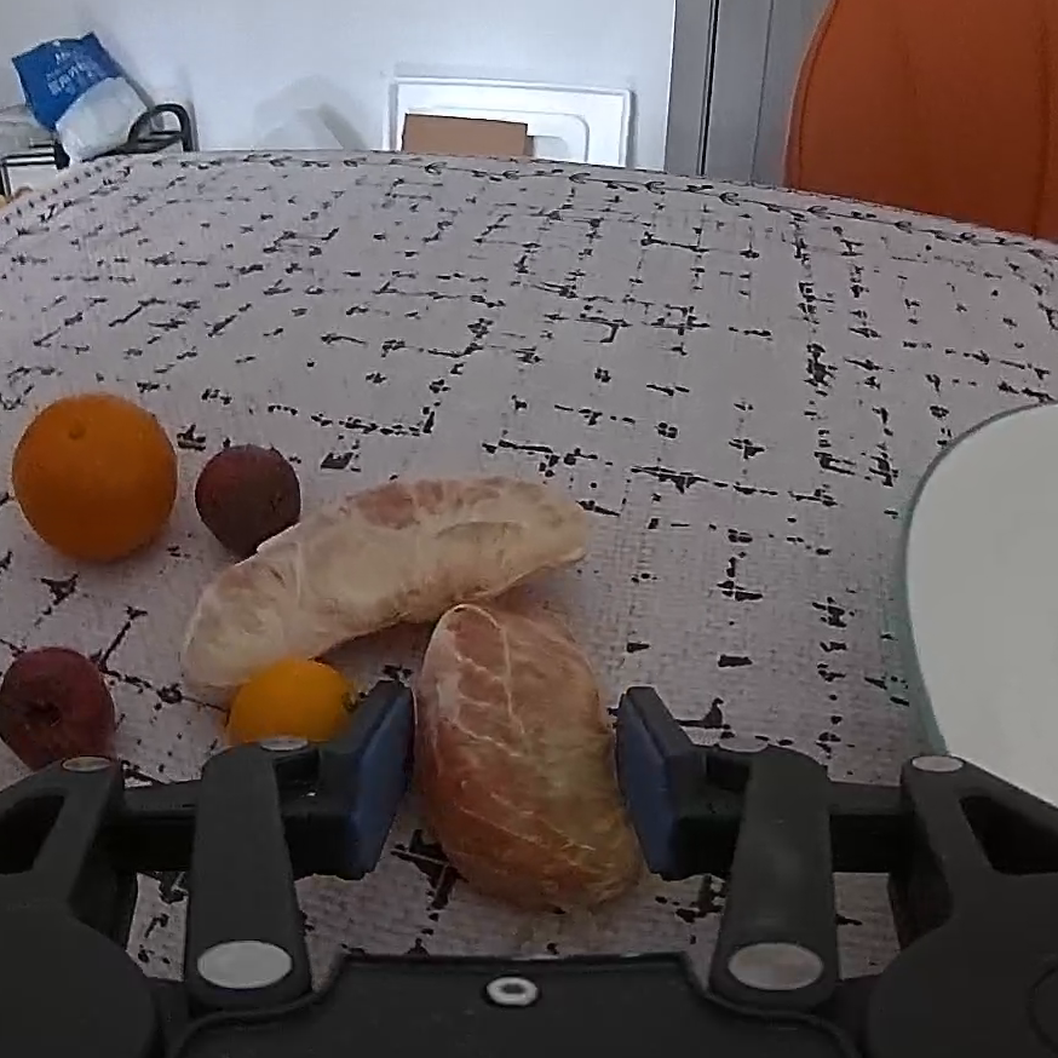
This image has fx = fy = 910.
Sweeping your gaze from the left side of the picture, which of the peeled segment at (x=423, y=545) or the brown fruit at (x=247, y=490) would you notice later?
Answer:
The peeled segment
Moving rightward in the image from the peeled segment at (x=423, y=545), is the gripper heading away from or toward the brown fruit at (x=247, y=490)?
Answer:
Away from
